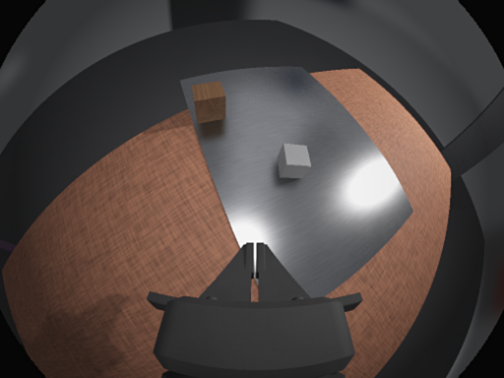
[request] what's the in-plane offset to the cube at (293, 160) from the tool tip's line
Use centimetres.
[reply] 4.5 centimetres right and 2.0 centimetres up, then it's aligned.
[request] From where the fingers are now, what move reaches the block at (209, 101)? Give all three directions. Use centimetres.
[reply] Roughly 6.5 centimetres left, 8.8 centimetres up and 16.9 centimetres forward.
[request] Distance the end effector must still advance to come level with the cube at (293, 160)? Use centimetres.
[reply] 11.1 centimetres from the fingertips.
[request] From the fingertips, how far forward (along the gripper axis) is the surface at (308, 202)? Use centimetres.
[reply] 10.1 centimetres from the fingertips.
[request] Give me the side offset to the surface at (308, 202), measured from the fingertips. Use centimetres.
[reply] For the surface at (308, 202): 6.9 centimetres right.
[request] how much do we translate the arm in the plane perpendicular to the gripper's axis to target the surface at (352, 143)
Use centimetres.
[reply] Roughly 18.0 centimetres right and 2.7 centimetres up.
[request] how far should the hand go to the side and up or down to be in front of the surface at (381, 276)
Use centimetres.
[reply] That's 18.7 centimetres right and 11.1 centimetres down.
